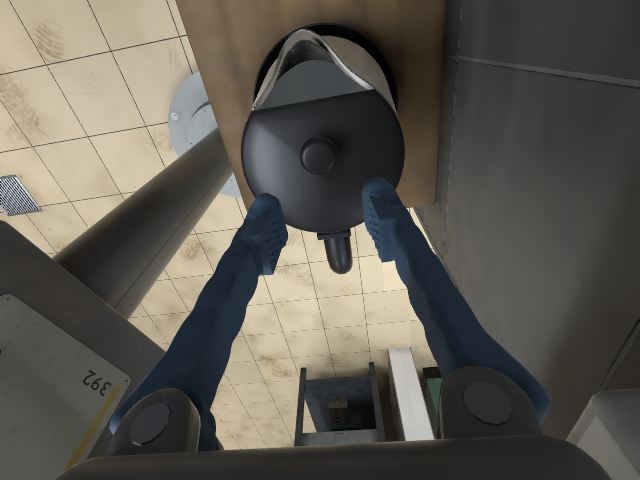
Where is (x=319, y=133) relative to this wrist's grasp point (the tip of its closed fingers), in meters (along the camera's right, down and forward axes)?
(-0.002, -0.055, 0.024)

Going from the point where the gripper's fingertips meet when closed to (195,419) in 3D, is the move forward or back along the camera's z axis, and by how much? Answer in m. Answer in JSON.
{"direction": "back", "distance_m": 0.102}

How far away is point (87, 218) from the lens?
5.108 ft

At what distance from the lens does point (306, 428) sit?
8.993 feet

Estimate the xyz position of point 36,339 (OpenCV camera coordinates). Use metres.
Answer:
(-0.310, 0.109, 0.330)

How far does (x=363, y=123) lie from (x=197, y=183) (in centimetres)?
67.5

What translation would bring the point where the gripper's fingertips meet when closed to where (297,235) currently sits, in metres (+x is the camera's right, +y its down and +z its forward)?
(-0.120, -0.008, 1.408)

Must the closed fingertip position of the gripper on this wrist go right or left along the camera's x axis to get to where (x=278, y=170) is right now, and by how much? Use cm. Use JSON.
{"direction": "left", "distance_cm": 3.2}

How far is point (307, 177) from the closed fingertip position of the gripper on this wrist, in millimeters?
50

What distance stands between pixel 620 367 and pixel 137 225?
64.9 centimetres

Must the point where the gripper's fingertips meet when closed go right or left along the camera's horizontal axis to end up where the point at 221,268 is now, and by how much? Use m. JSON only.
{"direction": "left", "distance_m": 0.043}

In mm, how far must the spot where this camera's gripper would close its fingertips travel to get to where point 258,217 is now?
39

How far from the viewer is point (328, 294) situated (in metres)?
1.813

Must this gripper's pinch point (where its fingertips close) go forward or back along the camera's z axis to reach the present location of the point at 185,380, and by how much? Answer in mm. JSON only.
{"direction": "back", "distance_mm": 91}

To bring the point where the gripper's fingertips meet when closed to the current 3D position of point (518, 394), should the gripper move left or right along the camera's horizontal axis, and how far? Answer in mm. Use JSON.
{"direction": "right", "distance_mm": 40}

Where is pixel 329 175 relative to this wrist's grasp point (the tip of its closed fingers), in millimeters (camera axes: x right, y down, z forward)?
(5, -30, 38)

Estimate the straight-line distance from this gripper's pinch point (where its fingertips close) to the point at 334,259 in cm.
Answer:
10.7

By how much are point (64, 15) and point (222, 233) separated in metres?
1.008

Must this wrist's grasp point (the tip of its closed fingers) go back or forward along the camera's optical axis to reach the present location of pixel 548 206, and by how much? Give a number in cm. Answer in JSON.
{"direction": "forward", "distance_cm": 3.1}

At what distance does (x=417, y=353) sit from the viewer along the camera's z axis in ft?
6.903
